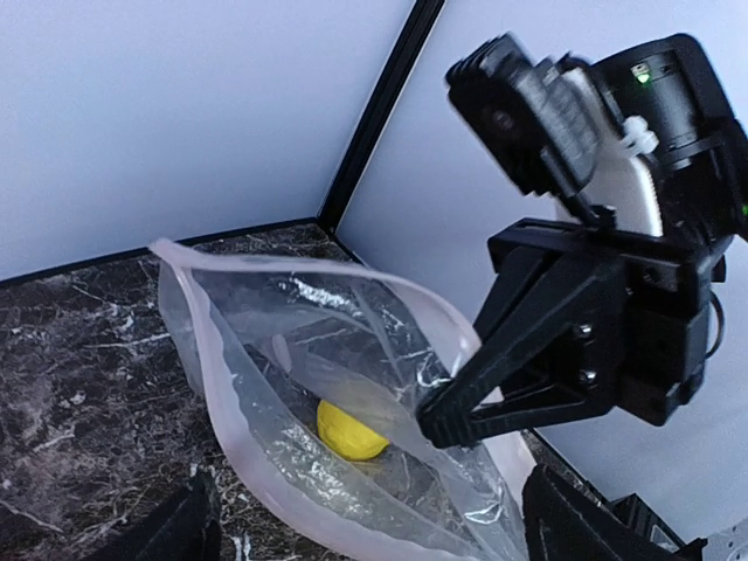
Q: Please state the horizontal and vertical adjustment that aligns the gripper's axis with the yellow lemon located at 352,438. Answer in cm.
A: You'd move 1.5cm left and 19.4cm down.
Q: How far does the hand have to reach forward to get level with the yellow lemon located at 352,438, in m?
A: Still 0.205m.
